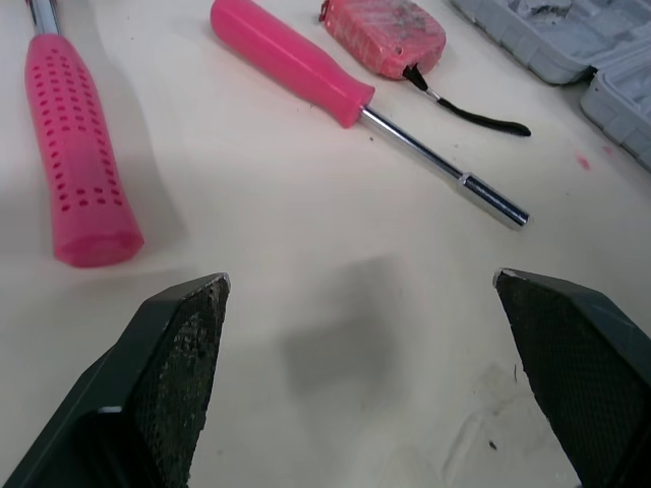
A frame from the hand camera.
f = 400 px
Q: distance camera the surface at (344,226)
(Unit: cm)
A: 14.8cm
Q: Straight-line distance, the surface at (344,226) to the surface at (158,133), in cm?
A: 7.7cm
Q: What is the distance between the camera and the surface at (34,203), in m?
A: 0.117m
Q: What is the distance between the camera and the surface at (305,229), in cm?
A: 14.3cm
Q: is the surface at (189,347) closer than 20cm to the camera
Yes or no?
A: Yes
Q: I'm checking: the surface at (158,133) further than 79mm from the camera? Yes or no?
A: Yes
